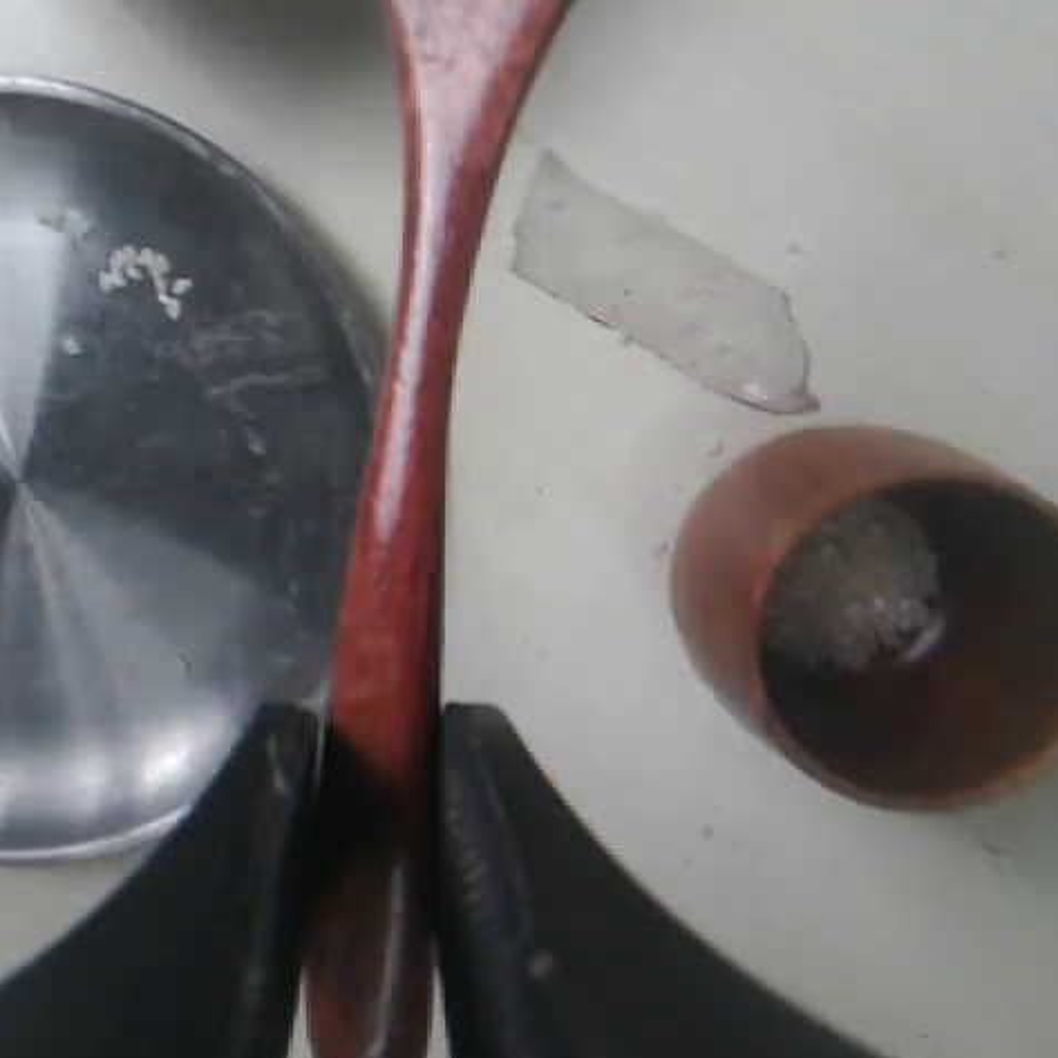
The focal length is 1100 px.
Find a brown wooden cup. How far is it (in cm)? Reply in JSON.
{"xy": [945, 725], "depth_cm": 23.0}
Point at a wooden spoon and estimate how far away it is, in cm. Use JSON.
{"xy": [473, 54], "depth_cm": 11.2}
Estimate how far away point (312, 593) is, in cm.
28.4
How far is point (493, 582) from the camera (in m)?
0.284
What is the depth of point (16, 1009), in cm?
6.4
